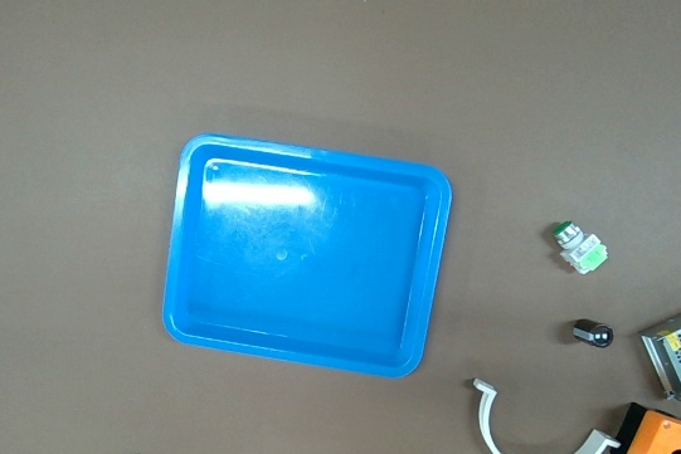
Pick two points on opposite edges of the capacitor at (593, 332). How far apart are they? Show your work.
Physical span ≈ 4.6 cm
Edge pixels: (573, 327), (612, 338)
Apparent span = √((612 - 573)² + (338 - 327)²) = 41 px
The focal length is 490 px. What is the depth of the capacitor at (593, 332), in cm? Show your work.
Depth = focal length × physical span / apparent span = 490 × 4.6 / 41 = 55.0 cm
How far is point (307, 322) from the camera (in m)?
0.640
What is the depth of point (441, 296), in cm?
62.6
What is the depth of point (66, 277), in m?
0.649
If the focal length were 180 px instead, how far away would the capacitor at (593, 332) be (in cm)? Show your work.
Depth = focal length × physical span / apparent span = 180 × 4.6 / 41 = 20.2 cm
